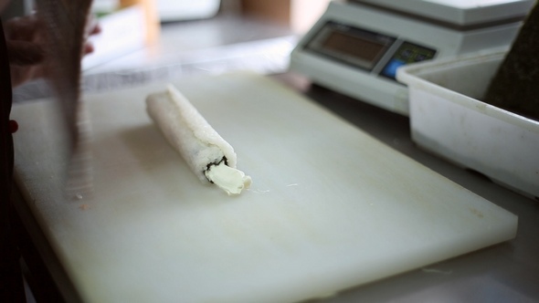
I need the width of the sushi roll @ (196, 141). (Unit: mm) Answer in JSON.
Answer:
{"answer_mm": 44}
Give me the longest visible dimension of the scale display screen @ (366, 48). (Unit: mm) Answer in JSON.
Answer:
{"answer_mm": 159}
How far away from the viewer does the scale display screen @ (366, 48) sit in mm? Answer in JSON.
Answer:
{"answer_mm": 1173}
